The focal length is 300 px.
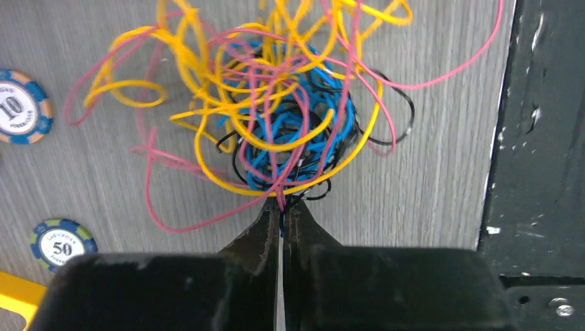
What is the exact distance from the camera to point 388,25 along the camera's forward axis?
14.6cm

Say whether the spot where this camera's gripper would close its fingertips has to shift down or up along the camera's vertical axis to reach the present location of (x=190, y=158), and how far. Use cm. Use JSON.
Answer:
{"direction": "up", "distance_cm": 2.3}

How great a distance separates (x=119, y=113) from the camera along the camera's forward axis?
160mm

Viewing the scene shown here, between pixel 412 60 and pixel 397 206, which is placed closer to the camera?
pixel 412 60

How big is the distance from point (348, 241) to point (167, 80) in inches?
5.39

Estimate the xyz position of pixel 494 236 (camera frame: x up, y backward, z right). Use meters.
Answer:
(-0.042, -0.179, 0.123)

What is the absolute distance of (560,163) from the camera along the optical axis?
164 mm

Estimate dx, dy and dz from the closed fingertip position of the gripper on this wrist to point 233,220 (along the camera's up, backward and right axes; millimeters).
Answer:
(-14, -29, -32)

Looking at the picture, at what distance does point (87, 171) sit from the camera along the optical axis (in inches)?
6.71

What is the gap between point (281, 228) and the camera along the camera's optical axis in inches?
4.04

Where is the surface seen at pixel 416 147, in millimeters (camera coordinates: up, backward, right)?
(10, -164, 68)

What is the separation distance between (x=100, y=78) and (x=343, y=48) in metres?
0.13

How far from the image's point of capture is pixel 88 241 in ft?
0.60

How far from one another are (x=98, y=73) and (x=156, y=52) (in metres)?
0.03

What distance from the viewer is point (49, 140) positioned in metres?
0.17

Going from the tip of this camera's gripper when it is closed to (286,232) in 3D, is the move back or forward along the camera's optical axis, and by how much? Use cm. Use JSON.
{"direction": "back", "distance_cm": 5.1}

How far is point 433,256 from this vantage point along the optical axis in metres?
0.03

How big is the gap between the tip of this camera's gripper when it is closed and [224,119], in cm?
5.4

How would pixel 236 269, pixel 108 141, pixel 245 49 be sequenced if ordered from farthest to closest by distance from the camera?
pixel 108 141
pixel 245 49
pixel 236 269

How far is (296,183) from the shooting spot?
0.13 m

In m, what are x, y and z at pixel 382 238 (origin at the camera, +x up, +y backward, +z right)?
(-0.044, -0.181, 0.055)

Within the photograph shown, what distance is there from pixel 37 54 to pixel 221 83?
101mm

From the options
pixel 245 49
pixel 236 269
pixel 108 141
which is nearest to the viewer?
pixel 236 269

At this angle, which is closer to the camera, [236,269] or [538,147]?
[236,269]

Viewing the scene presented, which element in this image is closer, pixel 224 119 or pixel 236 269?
pixel 236 269

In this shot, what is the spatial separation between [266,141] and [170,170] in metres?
0.07

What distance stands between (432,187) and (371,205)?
3.6 cm
